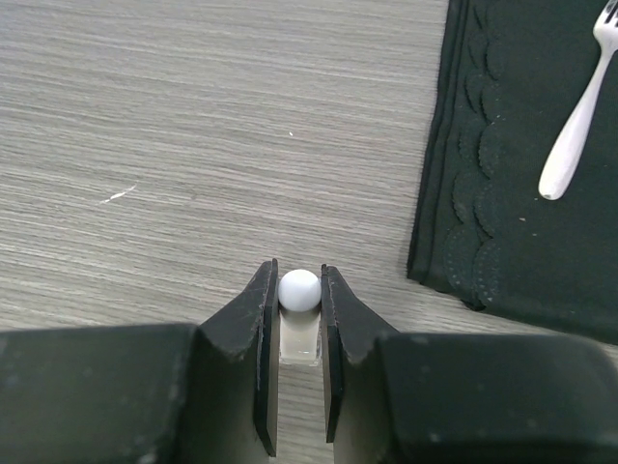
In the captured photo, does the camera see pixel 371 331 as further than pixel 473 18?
No

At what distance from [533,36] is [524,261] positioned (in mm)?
163

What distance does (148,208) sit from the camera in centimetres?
22.0

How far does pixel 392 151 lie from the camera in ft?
0.76

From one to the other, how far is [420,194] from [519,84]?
0.10m

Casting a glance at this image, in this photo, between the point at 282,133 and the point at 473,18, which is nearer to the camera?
the point at 282,133

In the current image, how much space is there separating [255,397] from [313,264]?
0.14m

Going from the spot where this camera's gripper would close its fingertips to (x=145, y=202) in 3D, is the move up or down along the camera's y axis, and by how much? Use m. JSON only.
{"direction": "up", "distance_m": 0.035}

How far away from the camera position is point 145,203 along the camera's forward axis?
0.22m

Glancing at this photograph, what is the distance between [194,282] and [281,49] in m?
0.17

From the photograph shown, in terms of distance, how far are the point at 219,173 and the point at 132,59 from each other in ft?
0.39

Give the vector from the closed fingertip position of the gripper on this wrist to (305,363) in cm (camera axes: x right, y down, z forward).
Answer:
(0.1, 4.5, 2.9)

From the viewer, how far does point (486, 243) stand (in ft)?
0.64

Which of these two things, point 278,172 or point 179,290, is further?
point 278,172

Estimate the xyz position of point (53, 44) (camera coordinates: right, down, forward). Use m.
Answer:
(-0.187, -0.136, 0.273)

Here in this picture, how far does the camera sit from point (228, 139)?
0.778 feet

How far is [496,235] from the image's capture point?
19.7 centimetres

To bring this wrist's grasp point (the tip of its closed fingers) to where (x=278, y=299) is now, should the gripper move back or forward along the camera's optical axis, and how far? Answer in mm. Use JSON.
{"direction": "back", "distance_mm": 31}

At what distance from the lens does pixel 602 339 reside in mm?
183

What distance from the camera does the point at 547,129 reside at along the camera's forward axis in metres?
0.22

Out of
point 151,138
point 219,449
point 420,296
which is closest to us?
point 219,449

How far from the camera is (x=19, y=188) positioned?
0.747 feet

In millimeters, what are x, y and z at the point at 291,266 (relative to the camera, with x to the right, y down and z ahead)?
(-10, 19, 205)

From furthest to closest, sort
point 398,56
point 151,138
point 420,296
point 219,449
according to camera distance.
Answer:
point 398,56, point 151,138, point 420,296, point 219,449

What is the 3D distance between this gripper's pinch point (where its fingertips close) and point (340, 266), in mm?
58

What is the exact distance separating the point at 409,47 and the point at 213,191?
17.0cm

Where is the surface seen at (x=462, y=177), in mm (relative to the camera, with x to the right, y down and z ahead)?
(84, -30, 210)
